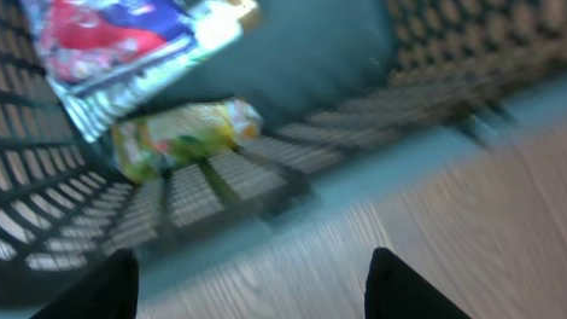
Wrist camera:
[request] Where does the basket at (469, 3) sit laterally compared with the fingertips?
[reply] Right: 7.6 inches.
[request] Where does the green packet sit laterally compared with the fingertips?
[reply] Left: 2.8 inches.
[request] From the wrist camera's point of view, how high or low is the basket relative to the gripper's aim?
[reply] Up: 1.0 inches.
